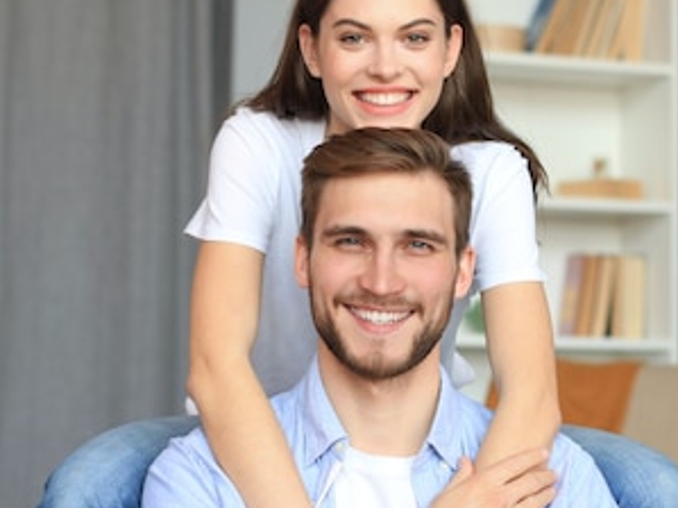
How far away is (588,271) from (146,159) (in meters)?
1.23

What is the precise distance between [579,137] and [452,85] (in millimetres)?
2944

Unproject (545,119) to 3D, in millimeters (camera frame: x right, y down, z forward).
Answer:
(589, -385, 5173)

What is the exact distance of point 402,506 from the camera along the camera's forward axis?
1938 millimetres

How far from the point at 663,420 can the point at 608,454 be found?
1.95 metres

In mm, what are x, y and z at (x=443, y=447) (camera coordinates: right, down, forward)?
(113, 211, 1964)

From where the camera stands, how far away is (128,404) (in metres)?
4.71

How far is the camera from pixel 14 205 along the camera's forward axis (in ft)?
15.4

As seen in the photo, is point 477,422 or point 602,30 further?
point 602,30

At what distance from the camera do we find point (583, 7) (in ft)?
16.2

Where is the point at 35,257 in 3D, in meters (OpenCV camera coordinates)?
(-0.78, 0.01, 4.69)

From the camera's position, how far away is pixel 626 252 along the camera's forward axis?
5.18 m

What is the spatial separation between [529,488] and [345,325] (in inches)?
10.1

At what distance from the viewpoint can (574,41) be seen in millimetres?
4958

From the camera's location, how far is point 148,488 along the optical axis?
1910 millimetres

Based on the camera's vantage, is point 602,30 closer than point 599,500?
No

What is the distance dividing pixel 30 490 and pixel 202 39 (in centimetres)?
126

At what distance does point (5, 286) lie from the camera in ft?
15.4

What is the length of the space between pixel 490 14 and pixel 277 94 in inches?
113

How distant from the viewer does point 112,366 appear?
4720 mm

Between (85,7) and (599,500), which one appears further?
(85,7)
